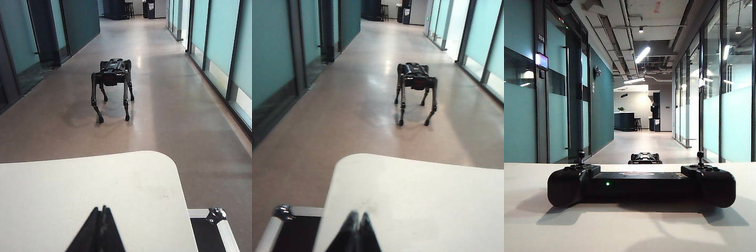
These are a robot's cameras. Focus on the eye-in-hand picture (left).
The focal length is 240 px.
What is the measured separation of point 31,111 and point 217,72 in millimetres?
2039

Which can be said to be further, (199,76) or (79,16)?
(79,16)

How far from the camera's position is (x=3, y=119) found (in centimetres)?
227.1

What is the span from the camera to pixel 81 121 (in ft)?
7.124

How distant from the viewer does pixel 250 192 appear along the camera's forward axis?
4.296 feet

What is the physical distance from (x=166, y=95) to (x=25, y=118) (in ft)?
4.793

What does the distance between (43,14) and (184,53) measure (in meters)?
2.410

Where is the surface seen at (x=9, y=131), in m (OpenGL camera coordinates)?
(-1.007, -0.047, -2.064)

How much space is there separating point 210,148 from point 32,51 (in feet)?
8.235

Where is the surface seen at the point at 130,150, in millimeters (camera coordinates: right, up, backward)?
(32, -176, -1720)

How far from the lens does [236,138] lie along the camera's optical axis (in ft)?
5.891

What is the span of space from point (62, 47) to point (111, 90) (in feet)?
5.783

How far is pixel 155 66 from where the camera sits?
143.60 inches

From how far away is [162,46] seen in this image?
194.46 inches

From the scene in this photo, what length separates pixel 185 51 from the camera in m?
4.422

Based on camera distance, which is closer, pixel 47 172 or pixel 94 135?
pixel 47 172

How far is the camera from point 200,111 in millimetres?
2211

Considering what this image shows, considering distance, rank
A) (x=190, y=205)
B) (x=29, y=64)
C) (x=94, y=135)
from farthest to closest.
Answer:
(x=29, y=64), (x=94, y=135), (x=190, y=205)

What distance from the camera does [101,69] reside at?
6.959 feet

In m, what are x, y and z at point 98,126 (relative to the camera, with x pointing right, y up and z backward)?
(-0.234, -0.007, -2.064)

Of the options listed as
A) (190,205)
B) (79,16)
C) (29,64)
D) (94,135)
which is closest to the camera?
(190,205)

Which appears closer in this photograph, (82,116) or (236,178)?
(236,178)

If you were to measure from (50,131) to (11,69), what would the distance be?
1004 millimetres
